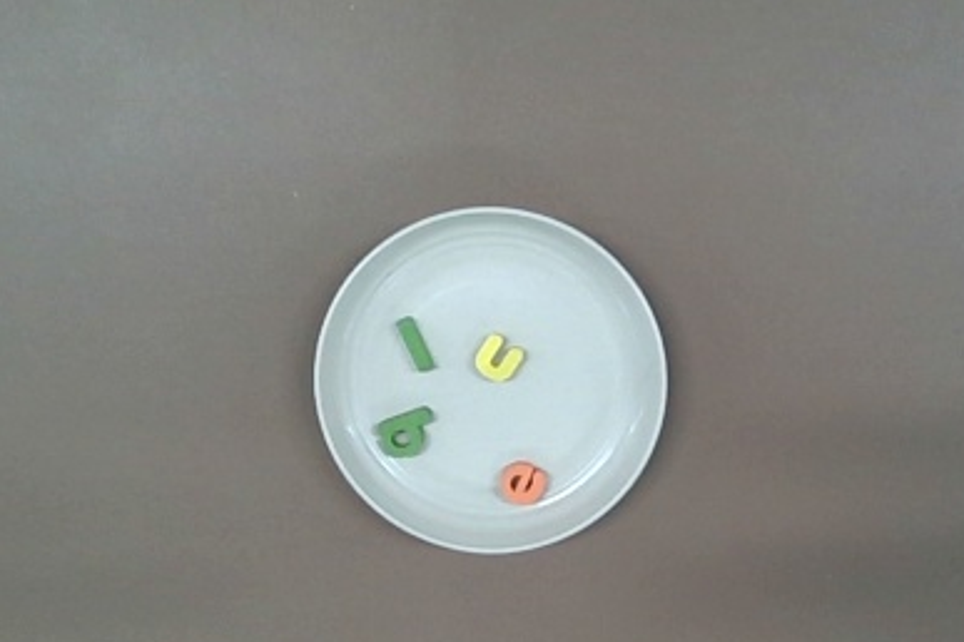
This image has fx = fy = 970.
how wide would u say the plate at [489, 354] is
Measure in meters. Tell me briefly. The width of the plate at [489, 354] is 0.199 m.
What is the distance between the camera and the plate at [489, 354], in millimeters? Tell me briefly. The z-distance from the camera to the plate at [489, 354] is 559 mm.
